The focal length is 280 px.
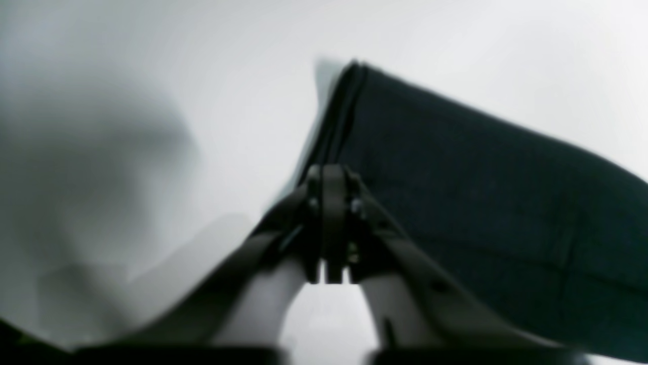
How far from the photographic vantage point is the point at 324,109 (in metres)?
0.227

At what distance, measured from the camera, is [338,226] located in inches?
3.77

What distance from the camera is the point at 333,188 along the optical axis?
0.104 m

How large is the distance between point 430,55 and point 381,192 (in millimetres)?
141

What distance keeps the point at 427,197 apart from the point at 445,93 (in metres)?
0.101

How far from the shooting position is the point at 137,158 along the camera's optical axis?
0.205 metres

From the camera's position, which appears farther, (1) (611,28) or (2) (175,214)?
(1) (611,28)

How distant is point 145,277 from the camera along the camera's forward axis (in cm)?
19.3

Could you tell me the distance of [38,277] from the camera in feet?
0.604

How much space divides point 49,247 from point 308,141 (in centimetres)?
19.7

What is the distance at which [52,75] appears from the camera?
0.676 ft

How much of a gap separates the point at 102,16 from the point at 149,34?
40 millimetres

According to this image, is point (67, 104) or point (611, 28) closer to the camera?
point (67, 104)

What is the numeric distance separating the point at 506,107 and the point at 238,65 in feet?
0.782

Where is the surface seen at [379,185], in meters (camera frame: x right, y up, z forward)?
(0.037, 0.000, 0.205)

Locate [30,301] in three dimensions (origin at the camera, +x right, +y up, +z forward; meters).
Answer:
(-0.203, -0.079, 0.182)

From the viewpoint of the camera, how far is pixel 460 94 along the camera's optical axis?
0.805 feet

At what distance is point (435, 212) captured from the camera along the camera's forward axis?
20.9cm

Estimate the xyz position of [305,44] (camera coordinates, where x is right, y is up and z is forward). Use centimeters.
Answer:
(-2.0, 12.0, 23.5)
